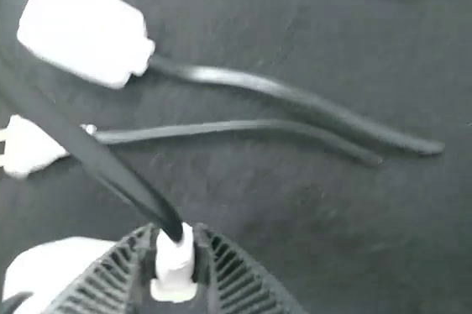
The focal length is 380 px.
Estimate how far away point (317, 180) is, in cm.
16.1
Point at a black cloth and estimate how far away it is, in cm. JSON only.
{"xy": [369, 245], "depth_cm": 15.6}
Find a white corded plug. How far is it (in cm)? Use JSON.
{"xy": [30, 150], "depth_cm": 17.5}
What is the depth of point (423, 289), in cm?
15.2
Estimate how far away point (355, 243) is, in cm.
15.7
